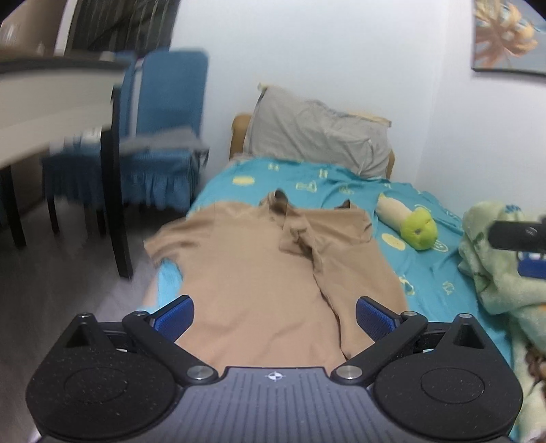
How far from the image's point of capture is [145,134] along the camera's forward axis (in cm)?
112.3

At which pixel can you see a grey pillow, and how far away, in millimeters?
(317, 136), 1053 millimeters

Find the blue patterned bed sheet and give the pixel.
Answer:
[426,272]

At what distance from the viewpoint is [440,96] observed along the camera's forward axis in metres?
1.099

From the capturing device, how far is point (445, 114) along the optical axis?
3.536 ft

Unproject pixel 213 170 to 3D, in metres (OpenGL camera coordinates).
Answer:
(-0.342, 0.368, -1.338)

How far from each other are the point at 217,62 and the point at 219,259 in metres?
1.188

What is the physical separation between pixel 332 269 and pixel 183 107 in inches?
46.99

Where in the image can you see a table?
[51,112]

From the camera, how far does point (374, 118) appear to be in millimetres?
1139

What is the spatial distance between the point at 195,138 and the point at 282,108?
0.444m

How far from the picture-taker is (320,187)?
814 millimetres

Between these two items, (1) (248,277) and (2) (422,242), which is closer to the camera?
(1) (248,277)

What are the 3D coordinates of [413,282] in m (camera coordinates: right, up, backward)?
(0.270, -0.089, -0.441)

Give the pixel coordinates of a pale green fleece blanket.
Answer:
(494, 272)

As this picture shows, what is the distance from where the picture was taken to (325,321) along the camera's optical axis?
1.019ft

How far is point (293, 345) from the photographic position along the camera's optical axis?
0.270m

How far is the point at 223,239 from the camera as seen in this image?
430mm

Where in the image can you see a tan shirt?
[252, 269]

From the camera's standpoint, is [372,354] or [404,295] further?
[404,295]

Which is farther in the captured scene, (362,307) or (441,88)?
(441,88)

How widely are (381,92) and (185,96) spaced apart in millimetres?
1047
